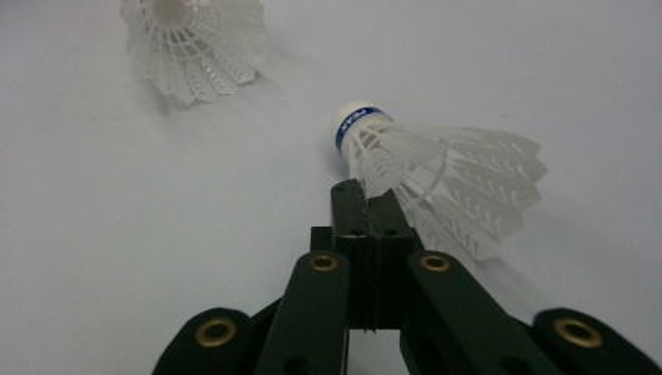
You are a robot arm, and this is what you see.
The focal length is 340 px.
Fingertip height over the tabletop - 2 centimeters
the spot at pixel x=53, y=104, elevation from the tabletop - 0 centimeters
